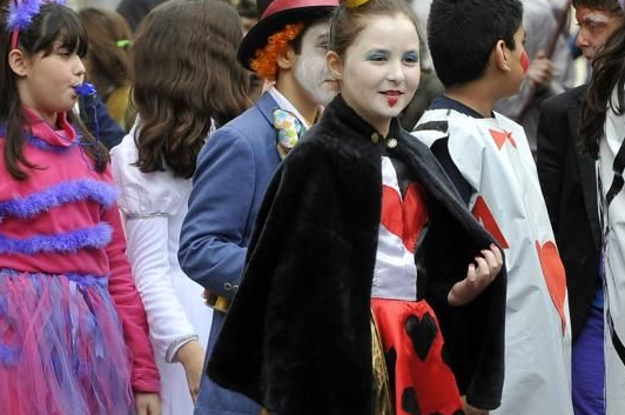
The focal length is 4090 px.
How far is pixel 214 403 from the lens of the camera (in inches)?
404

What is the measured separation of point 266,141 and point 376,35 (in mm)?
1293

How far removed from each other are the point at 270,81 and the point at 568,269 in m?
1.64

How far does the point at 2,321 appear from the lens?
11320mm

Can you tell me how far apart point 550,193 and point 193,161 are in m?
1.47

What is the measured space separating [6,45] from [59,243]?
64 cm

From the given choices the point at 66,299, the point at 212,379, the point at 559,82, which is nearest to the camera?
the point at 212,379

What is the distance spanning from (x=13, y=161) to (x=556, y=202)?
2.16m

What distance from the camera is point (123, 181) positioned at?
1202 centimetres

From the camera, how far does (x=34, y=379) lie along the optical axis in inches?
442

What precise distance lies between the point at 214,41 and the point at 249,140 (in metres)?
1.35

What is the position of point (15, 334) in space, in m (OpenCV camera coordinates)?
(-0.82, 0.35, 11.31)

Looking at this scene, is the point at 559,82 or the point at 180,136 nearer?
the point at 180,136

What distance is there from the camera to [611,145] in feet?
35.0

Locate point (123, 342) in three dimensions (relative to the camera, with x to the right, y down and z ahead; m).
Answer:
(-0.54, 0.38, 11.65)

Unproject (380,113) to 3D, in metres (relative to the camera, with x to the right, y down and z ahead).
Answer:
(0.16, -0.22, 9.47)

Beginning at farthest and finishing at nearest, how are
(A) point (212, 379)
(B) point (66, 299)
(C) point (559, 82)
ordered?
(C) point (559, 82) → (B) point (66, 299) → (A) point (212, 379)

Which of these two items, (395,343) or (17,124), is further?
(17,124)

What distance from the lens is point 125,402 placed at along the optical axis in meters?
11.6

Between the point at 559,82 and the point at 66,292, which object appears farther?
the point at 559,82

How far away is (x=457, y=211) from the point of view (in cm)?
970

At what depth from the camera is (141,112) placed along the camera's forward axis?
473 inches

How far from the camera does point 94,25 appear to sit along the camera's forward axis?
55.9 feet
